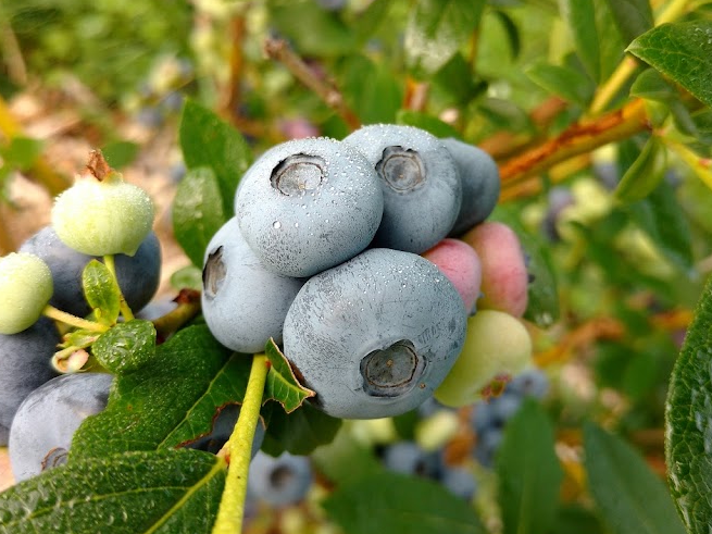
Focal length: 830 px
<question>Tell me the distance from the viewpoint to the pale green unripe fruit at pixel (102, 215). Give it in mm.</question>
<answer>86</answer>
<question>What's the distance to the berry cluster at pixel (372, 269) from the camera position in mm?</question>
<answer>79</answer>
<question>How far back from the lens is the wet leaf at pixel (87, 513) in mm?</question>
<answer>72</answer>
